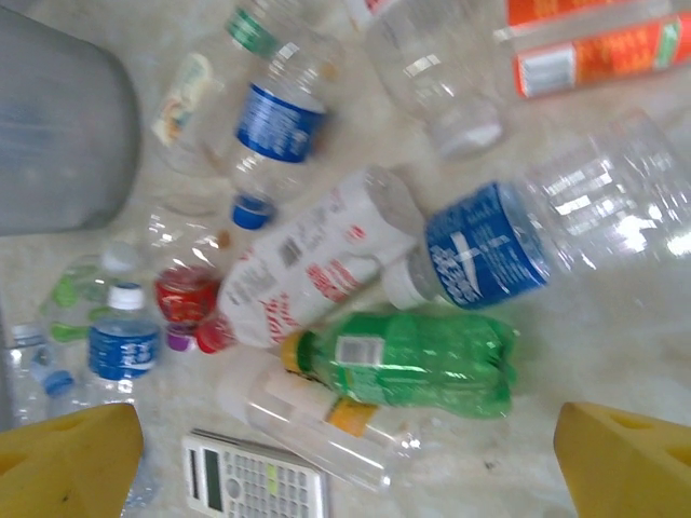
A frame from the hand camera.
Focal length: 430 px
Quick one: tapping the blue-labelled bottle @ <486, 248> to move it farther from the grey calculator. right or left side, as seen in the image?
left
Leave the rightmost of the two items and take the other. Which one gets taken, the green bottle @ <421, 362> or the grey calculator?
the grey calculator
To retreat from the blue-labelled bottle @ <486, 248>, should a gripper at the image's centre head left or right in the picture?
left
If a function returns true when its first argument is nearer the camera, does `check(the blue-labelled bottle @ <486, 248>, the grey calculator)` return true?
yes
